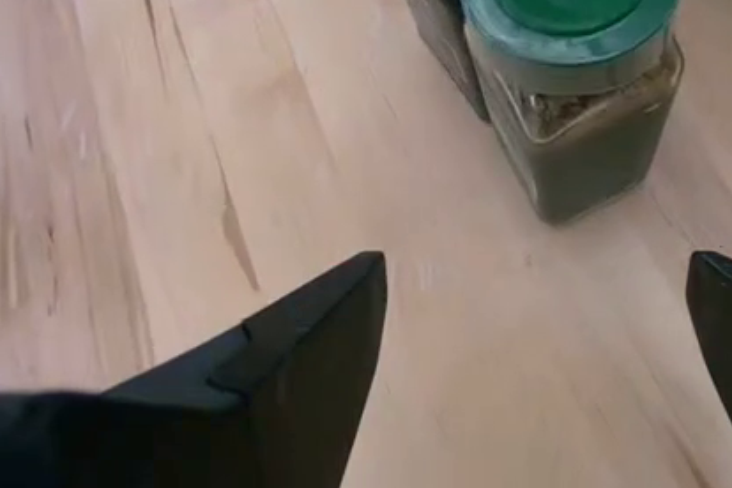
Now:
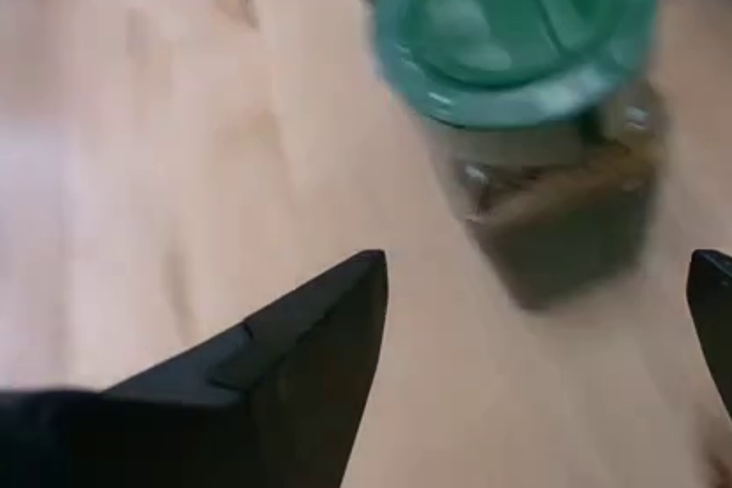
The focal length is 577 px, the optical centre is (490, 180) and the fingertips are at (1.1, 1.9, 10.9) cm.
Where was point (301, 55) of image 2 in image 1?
[314, 14]
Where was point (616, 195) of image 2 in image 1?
[641, 115]
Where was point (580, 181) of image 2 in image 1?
[617, 106]
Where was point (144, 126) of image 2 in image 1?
[172, 90]
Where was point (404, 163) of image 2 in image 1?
[422, 105]
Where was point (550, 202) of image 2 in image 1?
[594, 124]
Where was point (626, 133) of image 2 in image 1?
[653, 67]
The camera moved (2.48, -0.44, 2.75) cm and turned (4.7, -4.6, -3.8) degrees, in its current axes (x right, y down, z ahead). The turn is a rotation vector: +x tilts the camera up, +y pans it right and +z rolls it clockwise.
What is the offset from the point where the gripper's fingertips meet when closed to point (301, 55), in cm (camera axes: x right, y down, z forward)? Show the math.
Same point in image 1: (314, 14)
Lens distortion: small
Without the rotation = (314, 14) rotated by (-4.7, 4.6, 3.8) degrees = (376, 58)
Shift in x = 376 − 301 = 75 px
Pixels from centre = 376 − 490 = -114 px
Depth = (focal length × move right − pixels from centre × move ahead) / shift = (577 × 2.48 − (-114) × 2.75) / 75 = (1430.96 − (-313.5)) / 75 = 1744.46 / 75 = 23.3 cm
Right of the camera = (x − centre x) × depth / focal length = (301 − 490) × 23.3 / 577 = -7.6 cm
Down from the camera = (y − centre y) × depth / focal length = (55 − 180) × 23.3 / 577 = -5.0 cm
From the fingertips = (right, down, depth) − fingertips = (-7.6, -5.0, 23.3) − (1.1, 1.9, 10.9) = (-8.7, -6.9, 12.4) cm
Would the fingertips close on that exact spot? no
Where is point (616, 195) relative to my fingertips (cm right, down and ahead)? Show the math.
Same point in image 1: (641, 115)
Lens distortion: small
Without the rotation = (641, 115) rotated by (-4.7, 4.6, 3.8) degrees = (693, 173)
Shift in x = 693 − 616 = 77 px
Pixels from centre = 693 − 490 = 203 px
Depth = (focal length × move right − pixels from centre × move ahead) / shift = (577 × 2.48 − 203 × 2.75) / 77 = (1430.96 − 558.25) / 77 = 872.71 / 77 = 11.3 cm
Right of the camera = (x − centre x) × depth / focal length = (616 − 490) × 11.3 / 577 = 2.5 cm
Down from the camera = (y − centre y) × depth / focal length = (195 − 180) × 11.3 / 577 = 0.3 cm
From the fingertips = (right, down, depth) − fingertips = (2.5, 0.3, 11.3) − (1.1, 1.9, 10.9) = (1.4, -1.6, 0.4) cm
Would the fingertips close on that exact spot? maybe
